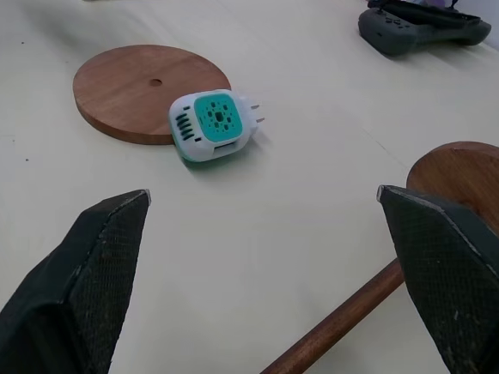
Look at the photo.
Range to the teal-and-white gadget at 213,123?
The teal-and-white gadget at 213,123 sits 24.8 centimeters from the camera.
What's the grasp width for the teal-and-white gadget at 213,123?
The span of the teal-and-white gadget at 213,123 from edge to edge is 6.7 centimeters.
